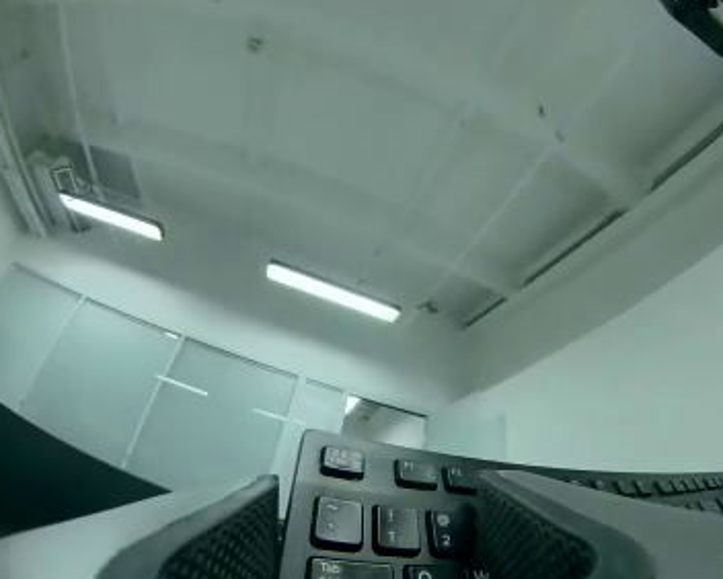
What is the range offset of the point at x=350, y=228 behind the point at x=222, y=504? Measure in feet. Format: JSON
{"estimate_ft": 9.0}
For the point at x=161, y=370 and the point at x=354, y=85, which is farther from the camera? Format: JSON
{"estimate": "point at x=161, y=370"}
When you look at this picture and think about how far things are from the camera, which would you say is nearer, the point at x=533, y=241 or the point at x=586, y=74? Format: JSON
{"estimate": "point at x=586, y=74"}
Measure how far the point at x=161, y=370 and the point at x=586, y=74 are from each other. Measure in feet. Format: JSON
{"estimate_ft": 12.8}
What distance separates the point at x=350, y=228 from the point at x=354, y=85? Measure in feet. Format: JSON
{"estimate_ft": 3.9}
